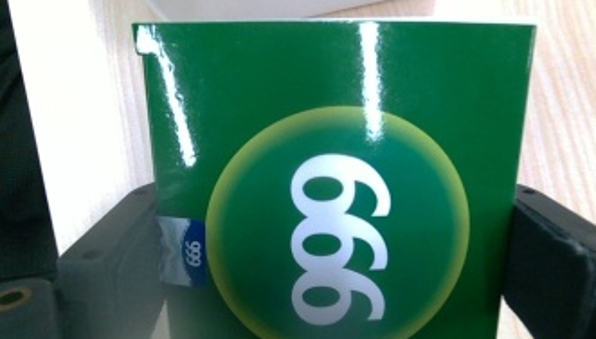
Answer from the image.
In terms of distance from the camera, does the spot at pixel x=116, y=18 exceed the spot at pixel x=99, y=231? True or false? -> True.
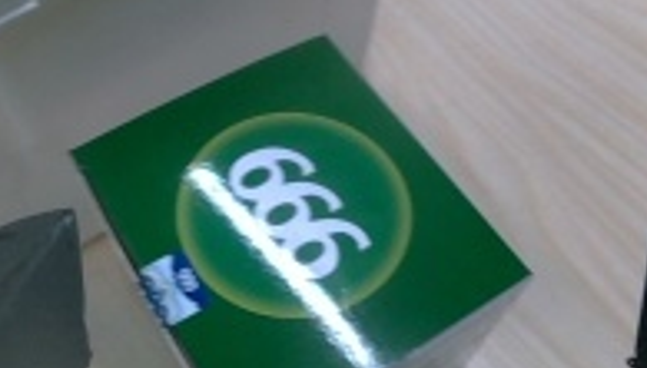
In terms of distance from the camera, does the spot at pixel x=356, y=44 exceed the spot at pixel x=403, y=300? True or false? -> True.
